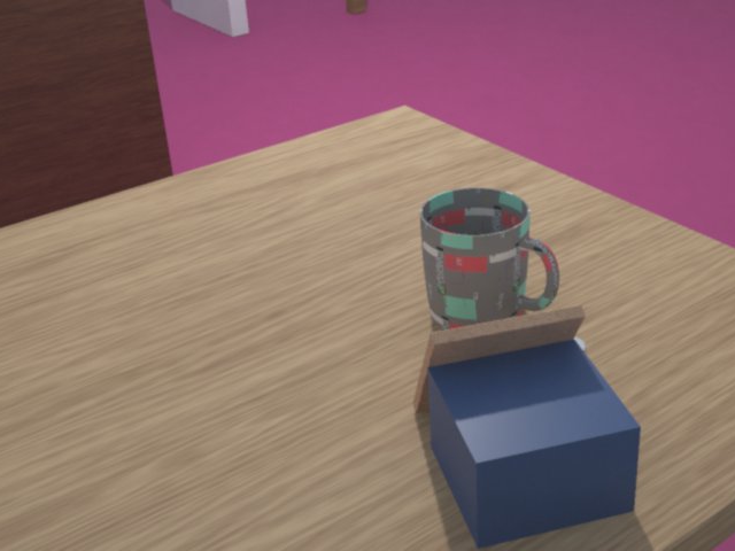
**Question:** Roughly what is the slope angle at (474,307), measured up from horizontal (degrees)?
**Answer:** 85

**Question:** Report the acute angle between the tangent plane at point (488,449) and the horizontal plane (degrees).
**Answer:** 0

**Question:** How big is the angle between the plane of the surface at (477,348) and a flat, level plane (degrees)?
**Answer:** 59

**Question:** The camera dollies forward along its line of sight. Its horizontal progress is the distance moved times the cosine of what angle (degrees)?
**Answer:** 29

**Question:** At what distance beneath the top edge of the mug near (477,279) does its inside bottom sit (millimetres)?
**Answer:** 85

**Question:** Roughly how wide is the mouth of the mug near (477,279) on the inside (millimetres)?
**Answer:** 80

